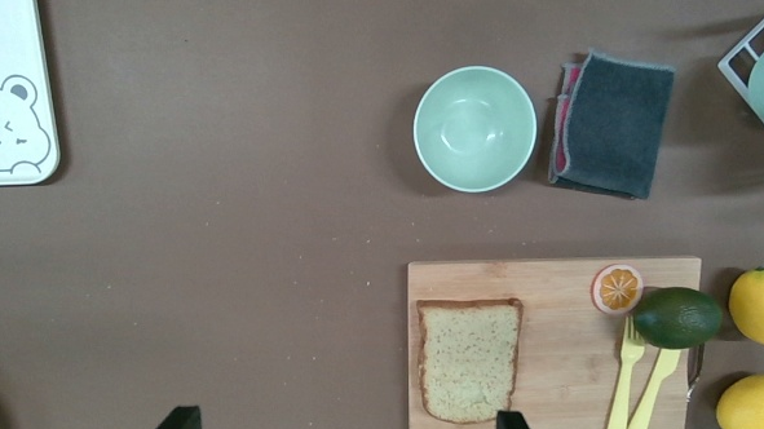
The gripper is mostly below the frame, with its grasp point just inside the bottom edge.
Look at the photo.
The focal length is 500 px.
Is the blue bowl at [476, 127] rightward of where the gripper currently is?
Yes.
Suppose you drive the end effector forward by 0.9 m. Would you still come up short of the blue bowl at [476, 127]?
No.
